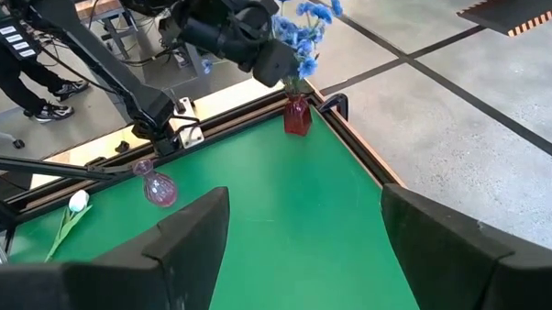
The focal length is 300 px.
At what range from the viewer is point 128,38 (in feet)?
8.753

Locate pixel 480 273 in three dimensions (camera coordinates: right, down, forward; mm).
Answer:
(42, 25, 62)

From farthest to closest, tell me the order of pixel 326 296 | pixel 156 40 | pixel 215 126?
pixel 156 40 → pixel 215 126 → pixel 326 296

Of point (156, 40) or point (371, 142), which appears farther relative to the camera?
point (156, 40)

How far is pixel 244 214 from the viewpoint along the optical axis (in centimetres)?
57.5

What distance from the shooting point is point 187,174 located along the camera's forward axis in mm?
661

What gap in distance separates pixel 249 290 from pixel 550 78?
2.268 meters

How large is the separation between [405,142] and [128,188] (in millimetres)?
1462

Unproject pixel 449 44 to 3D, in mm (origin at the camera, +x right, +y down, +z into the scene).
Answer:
(1283, -816, 2189)

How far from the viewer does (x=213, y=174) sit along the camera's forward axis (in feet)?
2.131

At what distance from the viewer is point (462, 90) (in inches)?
73.22

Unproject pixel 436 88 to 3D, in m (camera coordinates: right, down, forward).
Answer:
(1.025, -0.426, 1.909)

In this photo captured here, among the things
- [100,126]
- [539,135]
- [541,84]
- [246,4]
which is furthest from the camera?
[100,126]

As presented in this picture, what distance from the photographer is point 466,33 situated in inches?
88.00

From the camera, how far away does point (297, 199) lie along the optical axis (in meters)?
0.578

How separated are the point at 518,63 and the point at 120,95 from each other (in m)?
2.371

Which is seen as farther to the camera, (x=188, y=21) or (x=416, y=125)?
(x=416, y=125)

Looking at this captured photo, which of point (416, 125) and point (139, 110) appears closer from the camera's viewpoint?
point (139, 110)

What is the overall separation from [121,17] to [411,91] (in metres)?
2.607

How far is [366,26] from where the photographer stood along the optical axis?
8.300 feet

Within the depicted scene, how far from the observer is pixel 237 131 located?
71.8cm

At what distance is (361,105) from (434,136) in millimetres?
466

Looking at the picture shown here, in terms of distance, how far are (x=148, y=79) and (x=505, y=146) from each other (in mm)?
2289
